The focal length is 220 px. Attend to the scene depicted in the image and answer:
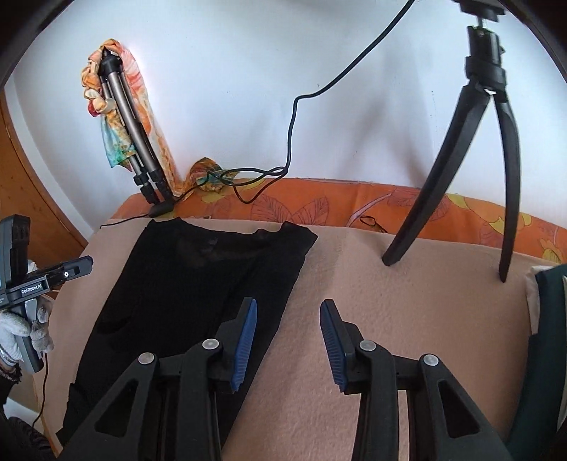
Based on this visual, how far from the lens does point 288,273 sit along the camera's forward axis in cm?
19.5

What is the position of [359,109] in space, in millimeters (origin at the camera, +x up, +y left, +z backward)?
(152, -84, -201)

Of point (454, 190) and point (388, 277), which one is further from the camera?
point (454, 190)

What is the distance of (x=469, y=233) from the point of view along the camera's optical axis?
0.174 meters

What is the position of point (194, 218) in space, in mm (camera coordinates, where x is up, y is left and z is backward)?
(37, 134, -300)

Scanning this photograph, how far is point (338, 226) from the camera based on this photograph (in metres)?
0.228

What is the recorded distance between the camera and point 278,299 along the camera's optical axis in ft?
0.589

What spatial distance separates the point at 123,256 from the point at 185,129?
24.2 centimetres

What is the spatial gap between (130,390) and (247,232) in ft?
0.699

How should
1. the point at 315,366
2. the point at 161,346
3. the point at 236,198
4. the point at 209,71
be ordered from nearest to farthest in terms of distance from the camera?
the point at 315,366
the point at 161,346
the point at 209,71
the point at 236,198

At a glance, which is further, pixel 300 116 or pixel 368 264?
pixel 300 116

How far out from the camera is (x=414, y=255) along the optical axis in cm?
17.8

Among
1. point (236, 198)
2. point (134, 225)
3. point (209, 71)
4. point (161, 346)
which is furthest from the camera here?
point (134, 225)

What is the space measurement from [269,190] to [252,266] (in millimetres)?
129

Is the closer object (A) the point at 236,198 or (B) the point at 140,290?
(B) the point at 140,290

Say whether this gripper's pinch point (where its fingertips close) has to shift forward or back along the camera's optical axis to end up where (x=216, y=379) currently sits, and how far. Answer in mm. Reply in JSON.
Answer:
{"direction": "back", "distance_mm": 71}

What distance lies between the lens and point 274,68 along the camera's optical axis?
0.187m

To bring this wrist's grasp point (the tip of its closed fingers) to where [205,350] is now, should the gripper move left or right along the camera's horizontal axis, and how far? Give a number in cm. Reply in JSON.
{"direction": "left", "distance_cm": 3.1}

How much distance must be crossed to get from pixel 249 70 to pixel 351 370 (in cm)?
29.2

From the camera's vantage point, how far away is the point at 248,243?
0.238 m

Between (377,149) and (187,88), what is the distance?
0.907ft

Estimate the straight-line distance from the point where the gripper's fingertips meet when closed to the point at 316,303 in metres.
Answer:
0.053

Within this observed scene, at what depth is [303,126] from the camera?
0.243 m

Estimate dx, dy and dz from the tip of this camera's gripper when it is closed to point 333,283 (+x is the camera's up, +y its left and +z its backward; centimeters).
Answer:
(0.2, -4.2, -5.4)

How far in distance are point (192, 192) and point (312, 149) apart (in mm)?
221

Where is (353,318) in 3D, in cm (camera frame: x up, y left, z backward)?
(-5.9, -5.4, -15.8)

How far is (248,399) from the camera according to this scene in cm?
13.2
